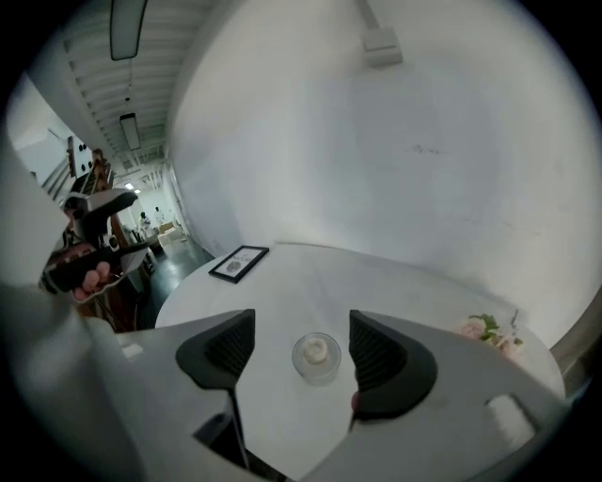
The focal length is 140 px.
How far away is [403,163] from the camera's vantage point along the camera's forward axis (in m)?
0.272

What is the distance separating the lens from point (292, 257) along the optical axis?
51.0 centimetres

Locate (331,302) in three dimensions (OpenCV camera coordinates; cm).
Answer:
(7.0, 14.7, 31.2)

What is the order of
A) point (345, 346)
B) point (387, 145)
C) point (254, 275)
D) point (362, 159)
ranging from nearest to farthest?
point (345, 346), point (387, 145), point (362, 159), point (254, 275)

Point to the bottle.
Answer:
(316, 357)

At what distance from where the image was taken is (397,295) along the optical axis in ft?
0.943

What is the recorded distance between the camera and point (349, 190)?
39.5 centimetres

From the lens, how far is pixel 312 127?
1.204 ft

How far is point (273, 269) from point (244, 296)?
12.9 cm

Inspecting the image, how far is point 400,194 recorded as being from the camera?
0.309 m

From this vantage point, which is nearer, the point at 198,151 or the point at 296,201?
the point at 296,201

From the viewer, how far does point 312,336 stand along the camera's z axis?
24.6 centimetres

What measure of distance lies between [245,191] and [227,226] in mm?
551

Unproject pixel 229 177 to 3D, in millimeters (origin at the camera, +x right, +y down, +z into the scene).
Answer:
(-453, -389, 790)

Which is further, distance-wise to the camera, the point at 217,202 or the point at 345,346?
the point at 217,202

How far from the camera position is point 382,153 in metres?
0.293

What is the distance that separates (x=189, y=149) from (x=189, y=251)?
109.31 inches

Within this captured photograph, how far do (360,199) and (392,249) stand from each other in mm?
180
